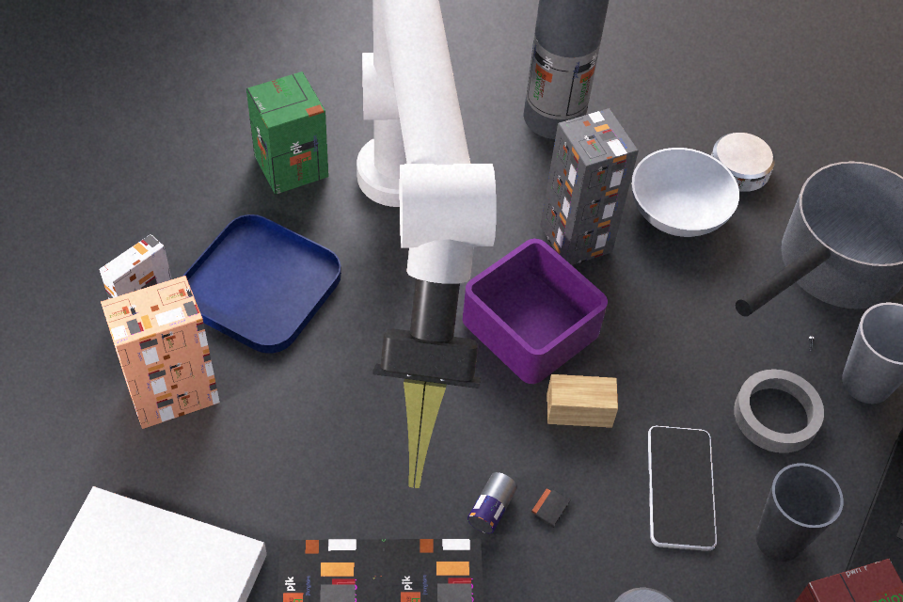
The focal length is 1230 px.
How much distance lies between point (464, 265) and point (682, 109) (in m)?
0.702

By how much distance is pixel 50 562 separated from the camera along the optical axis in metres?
1.330

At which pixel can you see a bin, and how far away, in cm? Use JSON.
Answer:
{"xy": [533, 310], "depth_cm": 154.9}

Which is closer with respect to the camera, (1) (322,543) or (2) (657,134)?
(1) (322,543)

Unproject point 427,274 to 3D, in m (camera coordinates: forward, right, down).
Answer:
(1.187, -0.023, -0.026)

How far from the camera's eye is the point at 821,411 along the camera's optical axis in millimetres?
1460

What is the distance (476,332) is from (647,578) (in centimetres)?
36.4

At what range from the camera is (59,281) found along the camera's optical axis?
5.061 feet

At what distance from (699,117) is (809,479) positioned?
2.065 feet

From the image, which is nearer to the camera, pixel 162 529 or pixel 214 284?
pixel 162 529

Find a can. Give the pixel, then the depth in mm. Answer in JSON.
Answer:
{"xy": [745, 159], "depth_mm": 1672}

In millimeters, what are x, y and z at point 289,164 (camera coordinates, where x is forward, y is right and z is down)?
(1606, -212, -179)

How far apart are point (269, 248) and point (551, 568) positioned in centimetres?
55.0

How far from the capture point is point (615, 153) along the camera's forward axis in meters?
1.446

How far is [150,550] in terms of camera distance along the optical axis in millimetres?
1307

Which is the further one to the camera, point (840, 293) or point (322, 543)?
point (840, 293)

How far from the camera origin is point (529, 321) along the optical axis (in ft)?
5.051

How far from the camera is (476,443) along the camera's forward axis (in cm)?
143.9

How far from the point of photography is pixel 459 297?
1.559 metres
